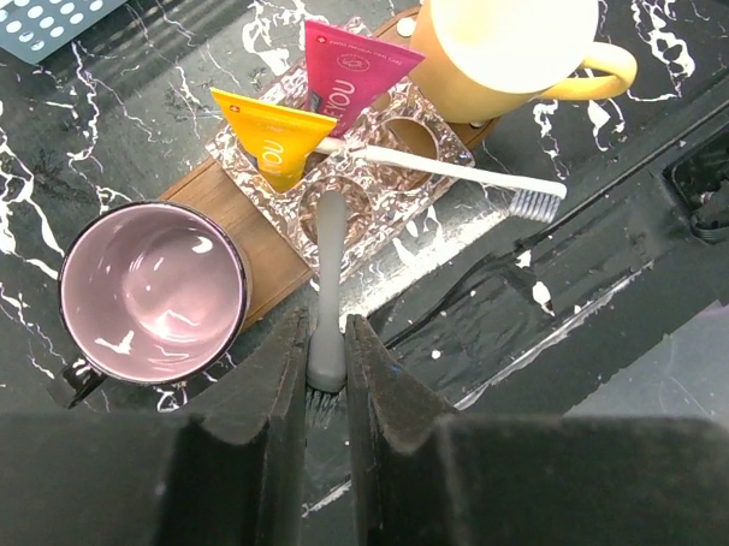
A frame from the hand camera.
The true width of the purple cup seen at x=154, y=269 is nine centimetres.
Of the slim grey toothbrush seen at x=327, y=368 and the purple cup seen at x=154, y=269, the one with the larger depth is the purple cup.
